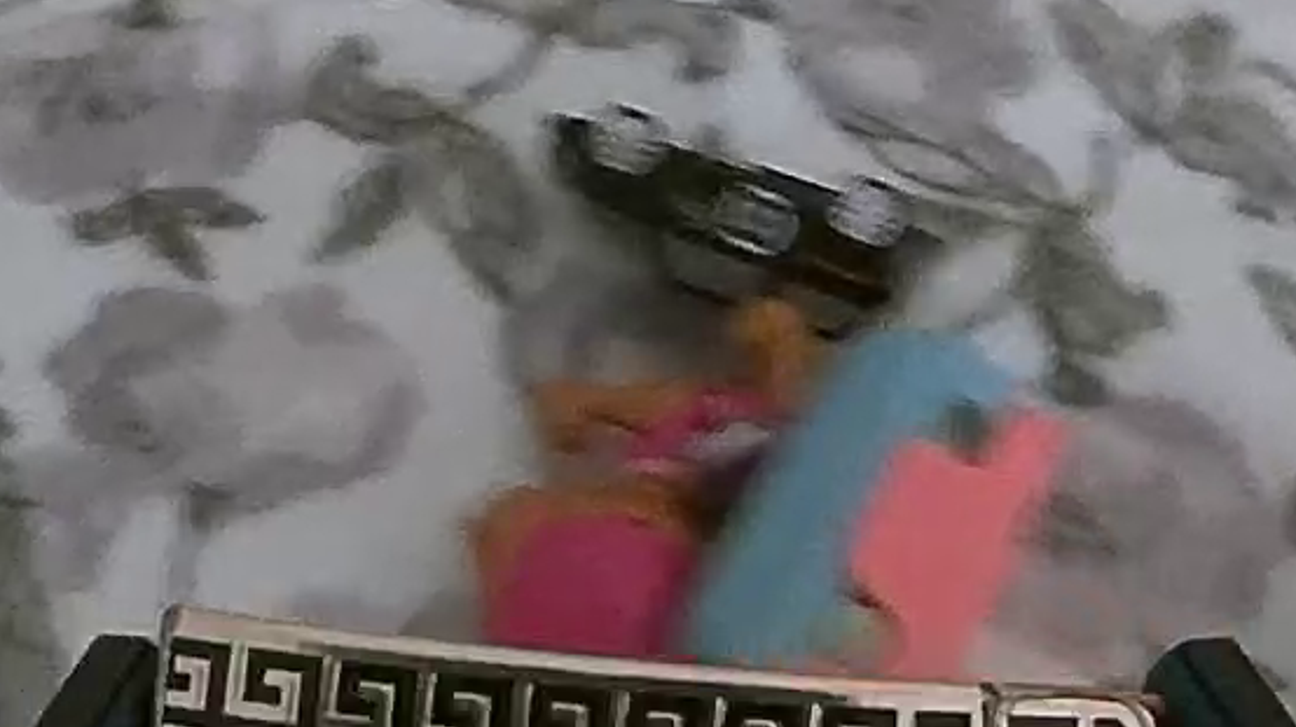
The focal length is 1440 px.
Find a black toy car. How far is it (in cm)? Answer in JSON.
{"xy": [745, 227], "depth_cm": 24.9}
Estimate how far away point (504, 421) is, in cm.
25.6
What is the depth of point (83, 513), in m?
0.24
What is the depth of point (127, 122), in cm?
27.8
